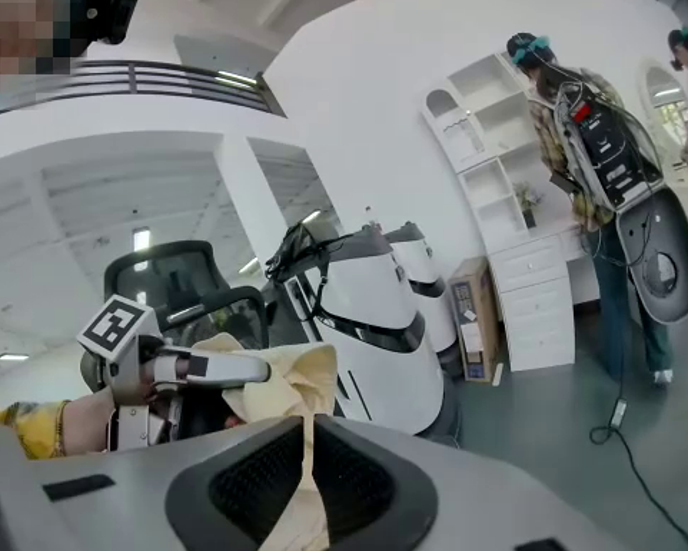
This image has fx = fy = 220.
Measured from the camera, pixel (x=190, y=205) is 231.9 centimeters away.
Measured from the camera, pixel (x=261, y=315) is 64.0 centimeters away.
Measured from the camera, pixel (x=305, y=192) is 361.9 centimeters away.
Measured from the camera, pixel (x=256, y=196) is 148.5 centimeters away.
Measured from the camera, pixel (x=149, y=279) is 37.0 centimeters away.
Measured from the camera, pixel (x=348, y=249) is 79.6 centimeters away.
